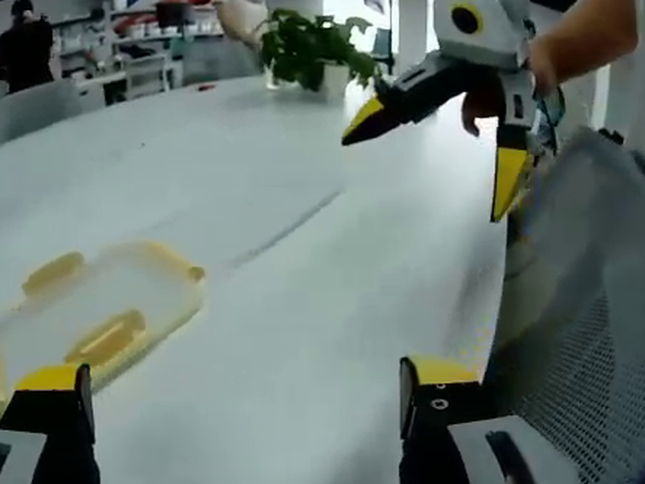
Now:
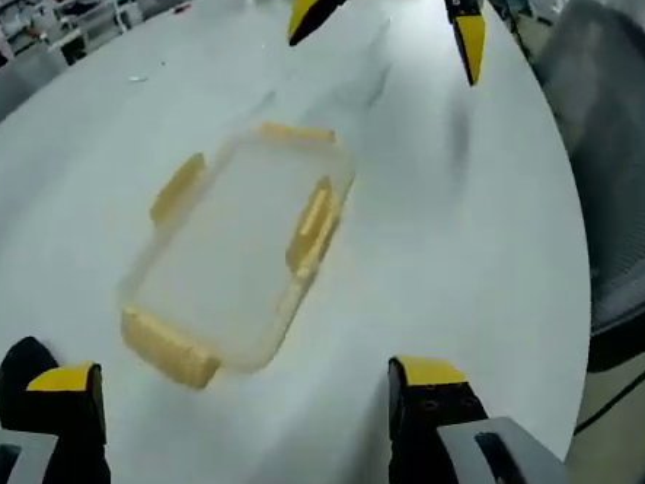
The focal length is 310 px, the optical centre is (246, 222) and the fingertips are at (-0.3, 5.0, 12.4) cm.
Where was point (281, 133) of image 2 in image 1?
[159, 256]
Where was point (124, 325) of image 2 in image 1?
out of view
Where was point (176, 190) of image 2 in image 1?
[51, 276]
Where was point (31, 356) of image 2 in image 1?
out of view
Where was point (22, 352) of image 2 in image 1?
out of view
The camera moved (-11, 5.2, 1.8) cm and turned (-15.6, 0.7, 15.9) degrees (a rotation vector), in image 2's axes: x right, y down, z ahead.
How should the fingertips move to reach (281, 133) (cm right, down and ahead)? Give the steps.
Match in image 1: (159, 256)
Lens distortion: small
Corrected for the turn = (159, 256) rotated by (15.6, -0.7, -15.9) degrees = (156, 195)
Shift in x = 156 - 281 = -125 px
Pixels from centre = 156 - 246 = -90 px
Depth = (focal length * move right - pixels from centre * move ahead) / shift = (310 * (-11) - (-90) * 1.8) / (-125) = (-3410 - (-162)) / (-125) = -3248 / (-125) = 26.0 cm
Right of the camera ≈ 3.1 cm
Down from the camera ≈ -7.7 cm
Offset = (right, down, depth) - fingertips = (3.1, -7.7, 26.0) - (-0.3, 5.0, 12.4) = (3.4, -12.7, 13.6) cm
Between the fingers? no
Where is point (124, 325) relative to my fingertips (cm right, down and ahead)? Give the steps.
Match in image 1: out of view, so can't triangulate
Estimated depth ≈ 17.0 cm
Right of the camera ≈ -7.4 cm
Down from the camera ≈ 6.3 cm
Offset = (right, down, depth) - fingertips = (-7.4, 6.3, 17.0) - (-0.3, 5.0, 12.4) = (-7.1, 1.3, 4.6) cm
Between the fingers? no
